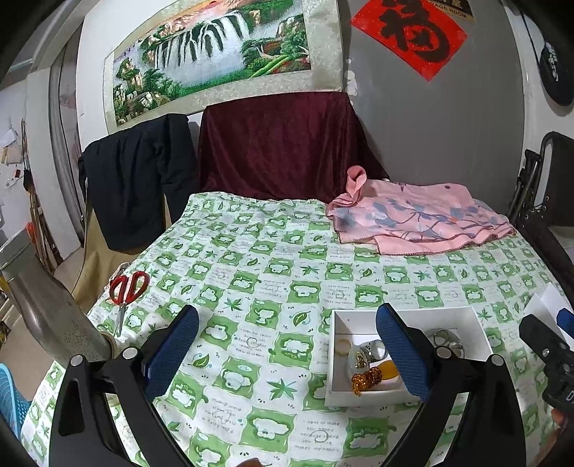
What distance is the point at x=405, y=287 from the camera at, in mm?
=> About 296 mm.
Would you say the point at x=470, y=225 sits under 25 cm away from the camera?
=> No.
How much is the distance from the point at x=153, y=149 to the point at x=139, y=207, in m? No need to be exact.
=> Roughly 0.22 m in a straight line.
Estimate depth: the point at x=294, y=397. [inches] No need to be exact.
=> 7 in or so.
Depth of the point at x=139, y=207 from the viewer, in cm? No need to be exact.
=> I'd estimate 67 cm.
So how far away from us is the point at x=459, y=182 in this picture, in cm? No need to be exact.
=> I'd estimate 61 cm.
